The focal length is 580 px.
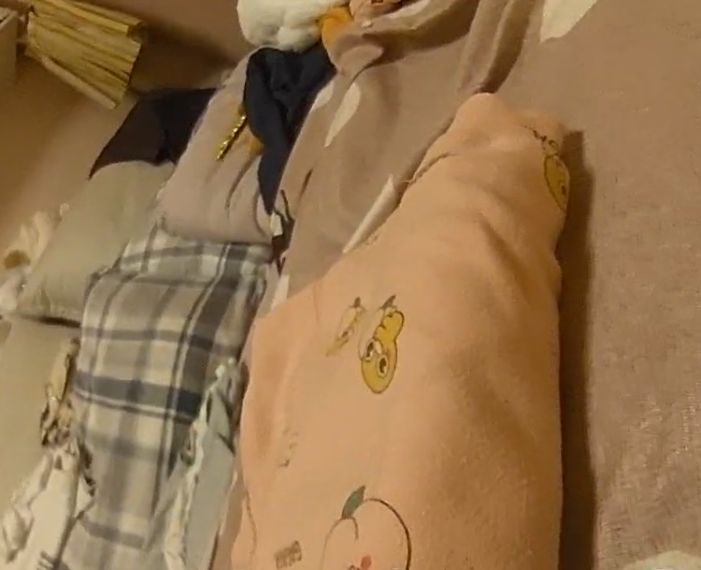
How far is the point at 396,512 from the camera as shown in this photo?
11.2cm

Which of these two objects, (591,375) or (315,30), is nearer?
(591,375)

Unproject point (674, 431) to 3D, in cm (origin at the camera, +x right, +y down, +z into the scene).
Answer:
(6.4, 2.7, 9.8)

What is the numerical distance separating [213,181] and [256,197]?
0.281ft

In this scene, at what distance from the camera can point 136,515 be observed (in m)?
0.68

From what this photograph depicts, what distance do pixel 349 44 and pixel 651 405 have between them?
0.47 metres

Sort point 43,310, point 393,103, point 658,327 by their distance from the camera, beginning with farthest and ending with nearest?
1. point 43,310
2. point 393,103
3. point 658,327

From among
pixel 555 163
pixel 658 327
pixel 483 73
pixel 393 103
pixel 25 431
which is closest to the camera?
pixel 658 327

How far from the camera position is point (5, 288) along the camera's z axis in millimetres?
1245

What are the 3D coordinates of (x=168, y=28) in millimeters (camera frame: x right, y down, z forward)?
(-526, -736, 1459)

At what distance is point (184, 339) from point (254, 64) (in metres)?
0.38

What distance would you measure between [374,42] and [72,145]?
1.28m

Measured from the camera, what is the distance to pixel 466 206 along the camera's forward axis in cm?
16.6

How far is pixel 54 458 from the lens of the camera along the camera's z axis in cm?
76.6

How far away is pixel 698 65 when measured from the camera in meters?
0.15

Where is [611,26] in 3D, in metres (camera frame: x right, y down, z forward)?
(0.104, -0.119, 0.216)

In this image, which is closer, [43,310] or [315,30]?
[315,30]

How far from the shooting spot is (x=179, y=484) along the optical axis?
0.67m

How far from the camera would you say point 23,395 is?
1.00m

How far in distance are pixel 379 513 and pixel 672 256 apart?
3.63 inches

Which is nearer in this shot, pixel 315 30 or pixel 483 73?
pixel 483 73

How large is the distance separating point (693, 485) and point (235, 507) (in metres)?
0.45

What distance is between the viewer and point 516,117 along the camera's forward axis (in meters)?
0.20
